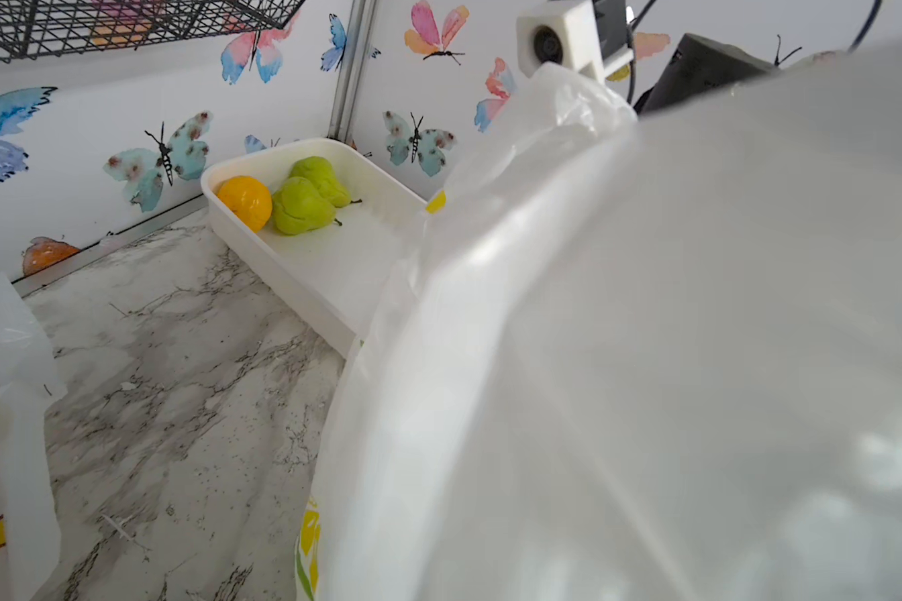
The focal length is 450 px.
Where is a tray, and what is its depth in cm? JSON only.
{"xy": [335, 258], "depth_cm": 61.0}
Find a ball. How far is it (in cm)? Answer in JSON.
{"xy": [245, 201], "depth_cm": 54.3}
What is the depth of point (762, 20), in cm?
55.3
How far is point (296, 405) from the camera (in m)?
0.444
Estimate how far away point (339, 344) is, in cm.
48.4
